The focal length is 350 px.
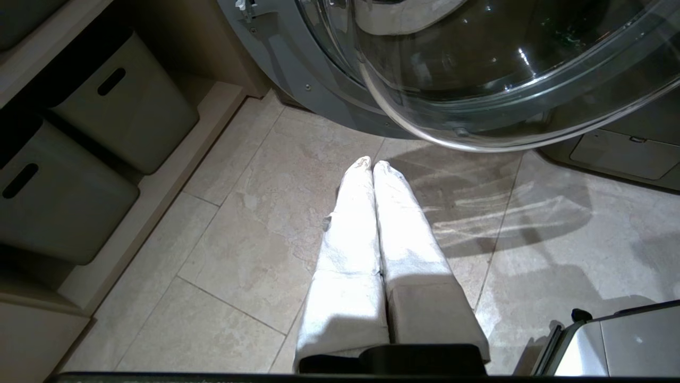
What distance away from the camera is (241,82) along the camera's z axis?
1.06 metres

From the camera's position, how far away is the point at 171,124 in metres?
0.99

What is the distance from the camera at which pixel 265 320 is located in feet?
2.54

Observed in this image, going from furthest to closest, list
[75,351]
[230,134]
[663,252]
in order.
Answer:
[230,134] → [75,351] → [663,252]

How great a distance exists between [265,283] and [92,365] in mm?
466

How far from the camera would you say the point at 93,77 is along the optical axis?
76.0 cm

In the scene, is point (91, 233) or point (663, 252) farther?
point (91, 233)

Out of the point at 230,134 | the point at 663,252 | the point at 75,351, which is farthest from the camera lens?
the point at 230,134

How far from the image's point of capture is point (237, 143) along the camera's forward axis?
104.9cm

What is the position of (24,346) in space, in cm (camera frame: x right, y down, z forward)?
(-68.7, 33.3, 74.0)

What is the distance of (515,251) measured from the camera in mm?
729

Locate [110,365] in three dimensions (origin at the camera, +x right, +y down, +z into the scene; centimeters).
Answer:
(-54.8, 41.2, 81.0)

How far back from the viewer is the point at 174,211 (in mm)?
978

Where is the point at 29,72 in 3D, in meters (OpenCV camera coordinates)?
(-0.574, -0.221, 0.632)

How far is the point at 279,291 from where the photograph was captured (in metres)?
0.80

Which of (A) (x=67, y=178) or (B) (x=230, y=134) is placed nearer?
(A) (x=67, y=178)

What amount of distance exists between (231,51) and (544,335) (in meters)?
0.98

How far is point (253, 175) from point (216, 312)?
1.226 ft

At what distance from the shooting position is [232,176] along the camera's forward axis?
992mm

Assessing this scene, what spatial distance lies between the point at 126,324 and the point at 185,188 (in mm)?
386

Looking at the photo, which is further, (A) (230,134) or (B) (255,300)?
(A) (230,134)

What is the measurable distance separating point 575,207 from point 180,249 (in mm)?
958

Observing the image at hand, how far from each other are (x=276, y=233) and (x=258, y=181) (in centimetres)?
17.5
